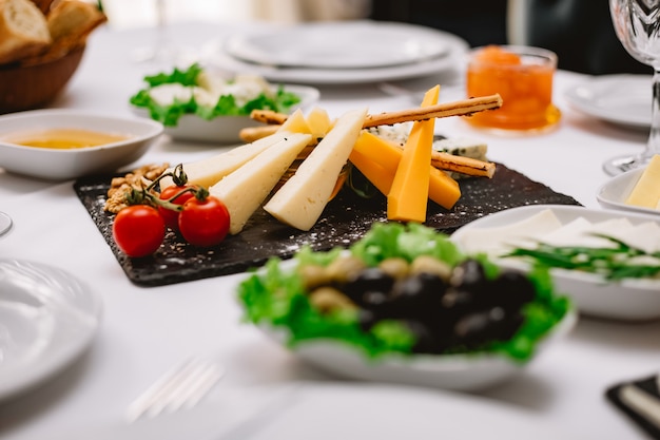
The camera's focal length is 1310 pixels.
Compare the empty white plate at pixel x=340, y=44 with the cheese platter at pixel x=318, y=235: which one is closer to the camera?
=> cheese platter
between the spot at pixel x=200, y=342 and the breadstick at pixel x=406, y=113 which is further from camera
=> breadstick at pixel x=406, y=113
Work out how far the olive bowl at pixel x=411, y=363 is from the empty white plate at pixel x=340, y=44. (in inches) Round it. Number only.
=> 34
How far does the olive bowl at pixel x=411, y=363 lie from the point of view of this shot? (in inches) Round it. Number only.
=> 24
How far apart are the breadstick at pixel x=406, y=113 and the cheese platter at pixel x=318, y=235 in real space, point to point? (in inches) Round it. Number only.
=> 4
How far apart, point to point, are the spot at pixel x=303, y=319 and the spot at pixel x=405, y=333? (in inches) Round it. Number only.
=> 2
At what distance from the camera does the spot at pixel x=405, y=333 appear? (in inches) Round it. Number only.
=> 24
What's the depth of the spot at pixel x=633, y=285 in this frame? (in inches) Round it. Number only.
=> 27
